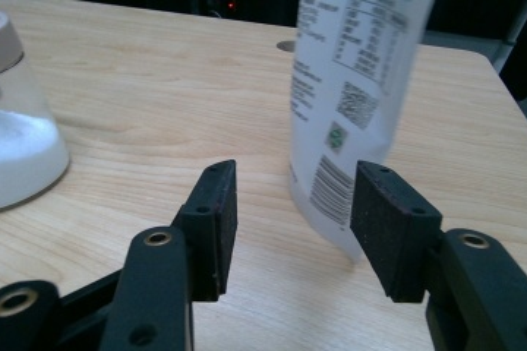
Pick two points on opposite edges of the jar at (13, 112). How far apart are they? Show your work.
True span ≈ 9.5 cm
Opposite edges: (13, 29), (13, 202)
Span in the image = 202 − 29 = 173 px
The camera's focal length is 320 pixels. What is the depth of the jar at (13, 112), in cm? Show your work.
Distance from the camera = focal length × true span ÷ span in the image = 320 × 9.5 ÷ 173 = 17.6 cm
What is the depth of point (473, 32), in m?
1.355
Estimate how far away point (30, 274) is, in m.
0.155
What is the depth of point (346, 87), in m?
0.141
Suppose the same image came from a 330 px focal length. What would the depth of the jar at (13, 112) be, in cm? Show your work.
Distance from the camera = focal length × true span ÷ span in the image = 330 × 9.5 ÷ 173 = 18.1 cm
